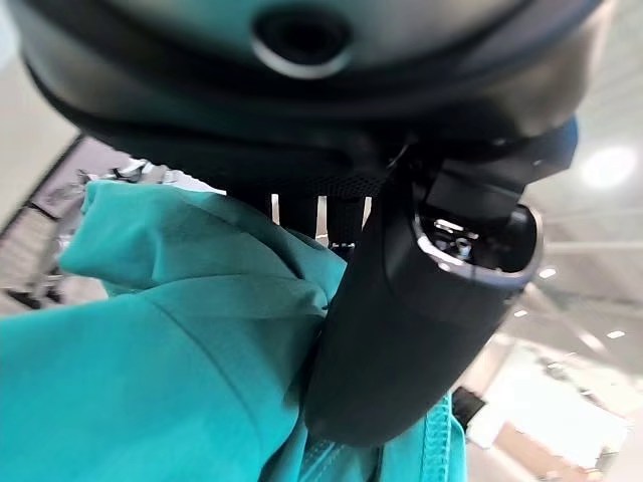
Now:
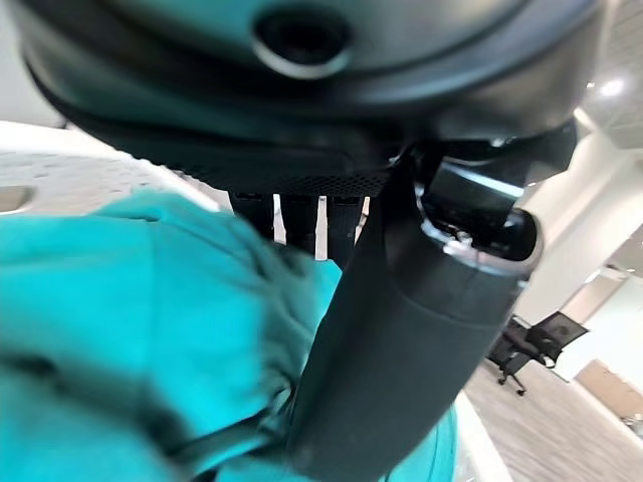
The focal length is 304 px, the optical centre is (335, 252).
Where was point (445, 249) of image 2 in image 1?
moved
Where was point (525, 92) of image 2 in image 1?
on the gripper
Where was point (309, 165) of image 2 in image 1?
on the gripper
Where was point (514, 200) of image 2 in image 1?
on the gripper
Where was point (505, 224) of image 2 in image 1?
on the gripper
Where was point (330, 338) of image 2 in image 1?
on the gripper
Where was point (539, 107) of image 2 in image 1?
on the gripper
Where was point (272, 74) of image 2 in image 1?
on the gripper
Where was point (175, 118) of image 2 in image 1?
on the gripper
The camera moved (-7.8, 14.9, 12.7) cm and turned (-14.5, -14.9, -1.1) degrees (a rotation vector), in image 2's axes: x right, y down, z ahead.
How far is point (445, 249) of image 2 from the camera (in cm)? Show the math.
In image 1: it moved, so can't triangulate
Depth by eye: about 5.6 cm
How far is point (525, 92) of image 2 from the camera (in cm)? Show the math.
In image 1: it moves with the camera, so can't triangulate
Depth by eye: about 4.5 cm
